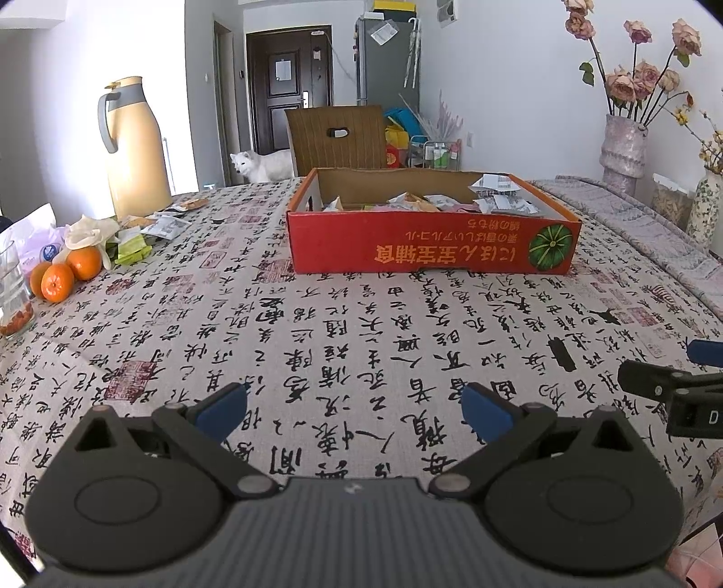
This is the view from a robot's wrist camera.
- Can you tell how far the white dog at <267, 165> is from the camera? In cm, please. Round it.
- ~254cm.
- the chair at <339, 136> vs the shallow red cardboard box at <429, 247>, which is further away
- The chair.
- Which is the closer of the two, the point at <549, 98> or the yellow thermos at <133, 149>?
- The yellow thermos at <133, 149>.
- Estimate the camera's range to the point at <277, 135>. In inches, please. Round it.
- ~169in.
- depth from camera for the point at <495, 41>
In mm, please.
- ~1262mm.
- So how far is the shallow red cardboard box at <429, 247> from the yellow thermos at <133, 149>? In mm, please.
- ~605mm.
